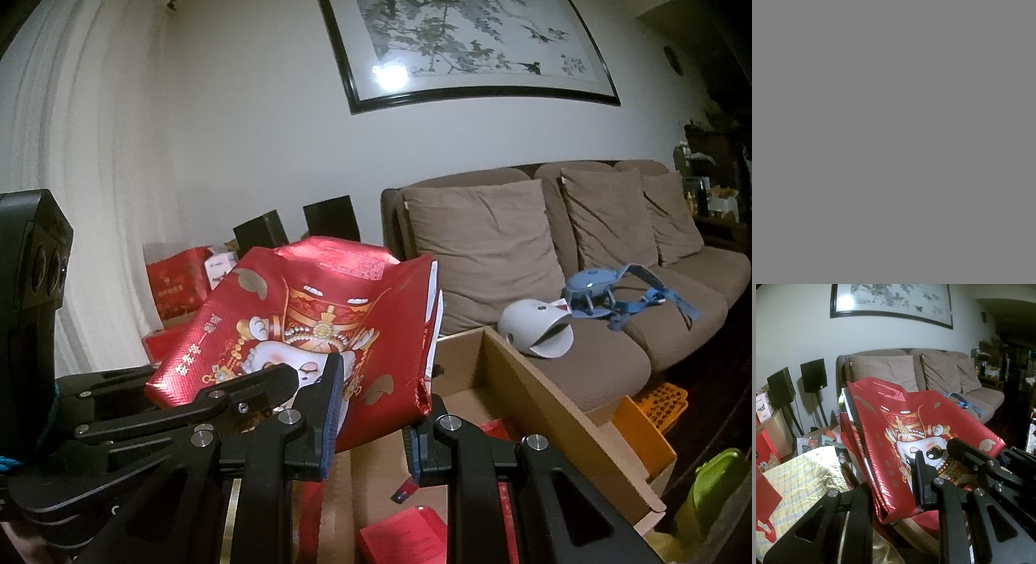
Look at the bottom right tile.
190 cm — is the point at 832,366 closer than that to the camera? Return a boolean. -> True
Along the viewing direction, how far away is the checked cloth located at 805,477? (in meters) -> ~0.292 m.
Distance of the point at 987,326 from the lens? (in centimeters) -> ~207.2 cm.
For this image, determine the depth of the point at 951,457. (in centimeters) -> ~11.9 cm.
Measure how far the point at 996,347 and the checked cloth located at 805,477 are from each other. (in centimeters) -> ~338.3 cm.
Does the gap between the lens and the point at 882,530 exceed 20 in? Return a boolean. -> False
